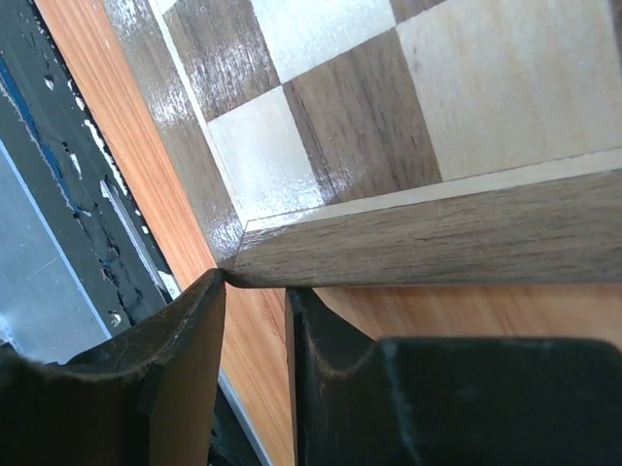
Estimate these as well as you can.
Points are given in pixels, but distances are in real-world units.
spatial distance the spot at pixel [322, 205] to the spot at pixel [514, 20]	0.070 m
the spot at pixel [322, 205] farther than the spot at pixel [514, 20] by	0.046 m
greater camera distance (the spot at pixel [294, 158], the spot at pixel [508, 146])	the spot at pixel [294, 158]
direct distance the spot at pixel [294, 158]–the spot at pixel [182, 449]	0.088 m
